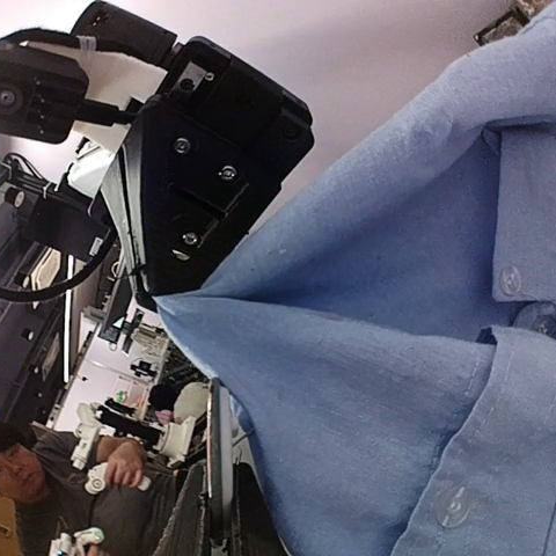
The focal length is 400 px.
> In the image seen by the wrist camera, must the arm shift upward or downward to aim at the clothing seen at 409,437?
up
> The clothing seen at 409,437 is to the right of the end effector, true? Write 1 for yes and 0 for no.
1
